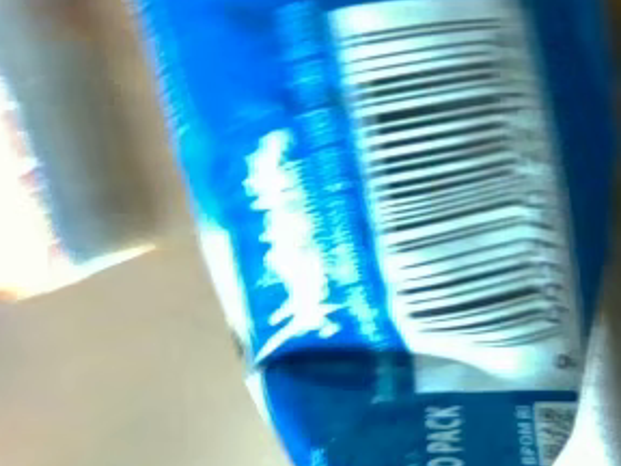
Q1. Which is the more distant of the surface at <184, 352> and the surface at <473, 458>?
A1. The surface at <184, 352>.

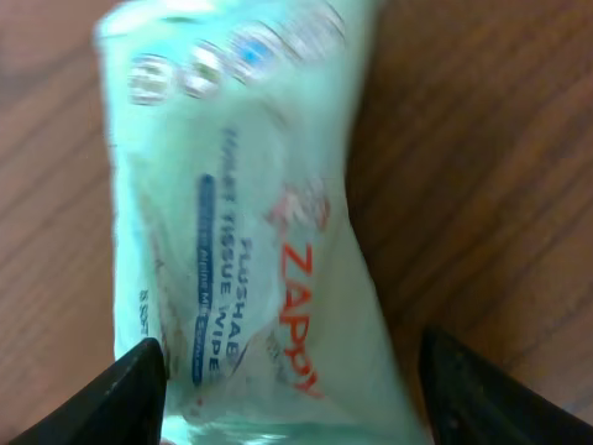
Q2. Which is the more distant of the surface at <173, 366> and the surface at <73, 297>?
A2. The surface at <73, 297>.

